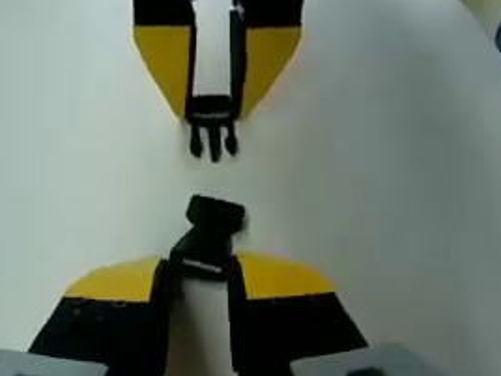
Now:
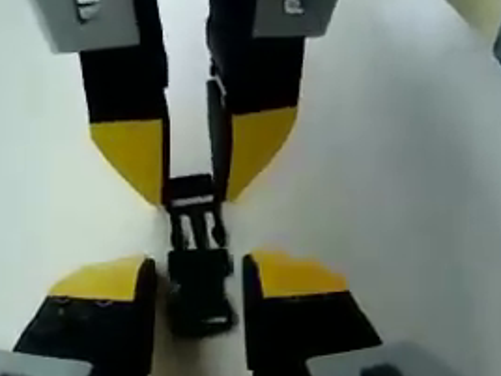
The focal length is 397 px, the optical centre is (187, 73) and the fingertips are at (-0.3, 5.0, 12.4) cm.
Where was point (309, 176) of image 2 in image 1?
[313, 108]
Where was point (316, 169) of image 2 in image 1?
[320, 102]
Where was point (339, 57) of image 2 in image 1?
[342, 13]
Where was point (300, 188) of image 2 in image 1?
[304, 116]
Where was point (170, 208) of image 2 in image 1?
[191, 119]
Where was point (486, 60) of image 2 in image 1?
[478, 27]
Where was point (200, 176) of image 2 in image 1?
[219, 96]
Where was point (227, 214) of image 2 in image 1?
[239, 129]
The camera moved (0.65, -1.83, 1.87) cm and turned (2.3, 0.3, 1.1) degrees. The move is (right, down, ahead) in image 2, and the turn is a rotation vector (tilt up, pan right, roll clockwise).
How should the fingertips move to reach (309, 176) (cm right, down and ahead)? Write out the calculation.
Match in image 1: (313, 108)
Lens distortion: too large to triangulate
Estimated depth: about 14.4 cm
Right of the camera: about 4.7 cm
Down from the camera: about 4.0 cm
Offset = (right, down, depth) - fingertips = (4.7, 4.0, 14.4) - (-0.3, 5.0, 12.4) = (5.0, -1.0, 2.0) cm
Would closing now pinch that exact spot? no
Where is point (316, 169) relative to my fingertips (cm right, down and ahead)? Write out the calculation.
Match in image 1: (320, 102)
Lens distortion: small
Corrected for the turn = (320, 102) rotated by (-2.3, -0.3, -1.1) degrees = (319, 115)
Disparity in y = 115 - 169 = -54 px
Pixels from centre = 115 - 73 = 42 px
Depth = (focal length * move down - pixels from centre * move ahead) / disparity = (397 * (-1.83) - 42 * 1.87) / (-54) = (-726.51 - 78.54) / (-54) = -805.05 / (-54) = 14.9 cm
Right of the camera: about 5.2 cm
Down from the camera: about 3.8 cm
Offset = (right, down, depth) - fingertips = (5.2, 3.8, 14.9) - (-0.3, 5.0, 12.4) = (5.5, -1.2, 2.5) cm
Would closing now pinch that exact spot? no
